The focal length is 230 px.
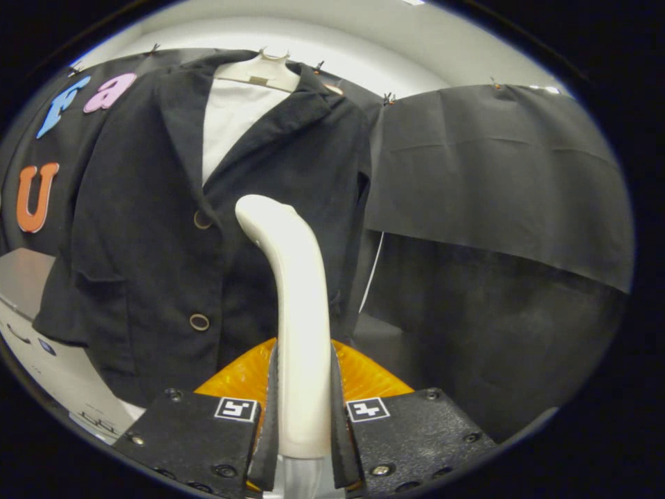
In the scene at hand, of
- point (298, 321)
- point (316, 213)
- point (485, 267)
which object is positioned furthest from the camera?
point (485, 267)

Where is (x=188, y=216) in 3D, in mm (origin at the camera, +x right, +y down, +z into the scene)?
(-125, -35, 170)

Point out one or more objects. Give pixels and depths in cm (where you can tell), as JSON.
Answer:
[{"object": "pale hanger", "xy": [260, 70]}, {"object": "garment steamer", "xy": [294, 305], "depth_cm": 10.7}, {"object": "white inner garment", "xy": [229, 120], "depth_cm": 16.6}, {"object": "translucent orange ribbed dome", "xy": [371, 375], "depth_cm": 8.9}]

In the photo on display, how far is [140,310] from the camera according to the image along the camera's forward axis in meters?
0.154

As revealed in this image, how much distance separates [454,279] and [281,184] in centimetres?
56.2

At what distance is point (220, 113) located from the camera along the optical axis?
0.525 feet

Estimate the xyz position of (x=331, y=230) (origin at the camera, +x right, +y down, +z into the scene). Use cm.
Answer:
(-0.1, -2.6, 27.3)

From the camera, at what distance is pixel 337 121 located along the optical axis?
243mm

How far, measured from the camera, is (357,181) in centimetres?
29.5

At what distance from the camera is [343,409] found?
0.062 meters

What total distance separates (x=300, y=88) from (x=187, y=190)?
0.179 metres

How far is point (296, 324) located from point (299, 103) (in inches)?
9.49

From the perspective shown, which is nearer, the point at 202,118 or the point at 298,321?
the point at 298,321

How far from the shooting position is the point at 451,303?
0.574m

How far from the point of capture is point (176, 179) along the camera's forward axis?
15.3 centimetres

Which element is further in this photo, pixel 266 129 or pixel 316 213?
pixel 316 213

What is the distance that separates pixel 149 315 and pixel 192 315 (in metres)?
0.047

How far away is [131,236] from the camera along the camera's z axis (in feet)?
0.475
